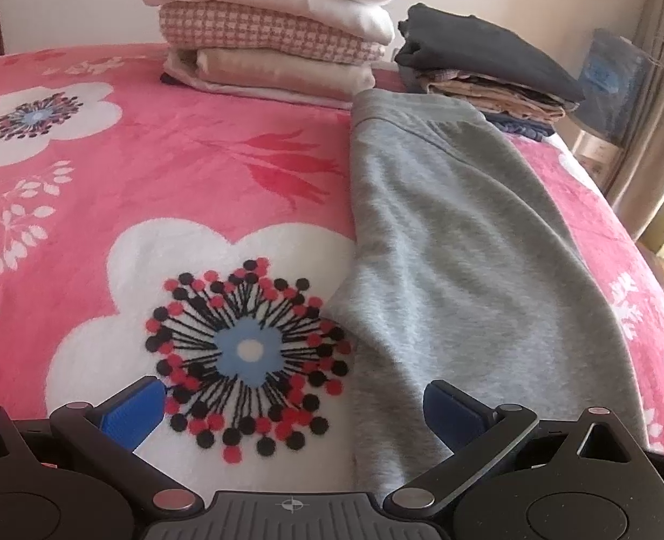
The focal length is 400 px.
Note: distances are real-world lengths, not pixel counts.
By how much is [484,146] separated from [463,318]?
0.742 feet

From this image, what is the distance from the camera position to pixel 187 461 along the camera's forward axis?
18.3cm

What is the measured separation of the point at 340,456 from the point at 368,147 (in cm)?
27.0

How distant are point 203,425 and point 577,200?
0.487 metres

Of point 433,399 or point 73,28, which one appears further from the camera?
point 73,28

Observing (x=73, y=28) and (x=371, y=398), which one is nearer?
(x=371, y=398)

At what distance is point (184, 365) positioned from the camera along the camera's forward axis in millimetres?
220

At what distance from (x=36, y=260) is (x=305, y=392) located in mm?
219

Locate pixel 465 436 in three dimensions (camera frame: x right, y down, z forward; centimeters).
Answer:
(4.0, 4.8, 10.7)

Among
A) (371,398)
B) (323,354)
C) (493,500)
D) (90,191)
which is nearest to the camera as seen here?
(493,500)

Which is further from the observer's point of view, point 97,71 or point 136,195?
point 97,71

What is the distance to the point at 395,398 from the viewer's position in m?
0.198

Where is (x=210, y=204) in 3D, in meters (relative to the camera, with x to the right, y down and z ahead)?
(-0.099, -0.055, 0.319)

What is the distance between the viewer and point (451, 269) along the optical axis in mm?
304

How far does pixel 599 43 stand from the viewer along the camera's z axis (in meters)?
1.062

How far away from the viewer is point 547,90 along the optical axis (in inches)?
19.04

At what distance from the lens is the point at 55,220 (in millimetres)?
273

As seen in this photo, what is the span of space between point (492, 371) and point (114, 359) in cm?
23.4

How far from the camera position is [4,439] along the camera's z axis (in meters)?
0.061

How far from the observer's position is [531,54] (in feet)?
1.718

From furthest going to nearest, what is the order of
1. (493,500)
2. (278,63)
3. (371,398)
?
1. (278,63)
2. (371,398)
3. (493,500)

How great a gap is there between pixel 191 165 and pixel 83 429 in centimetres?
31.9

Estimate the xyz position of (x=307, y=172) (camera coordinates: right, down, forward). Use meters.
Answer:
(-0.022, -0.093, 0.377)
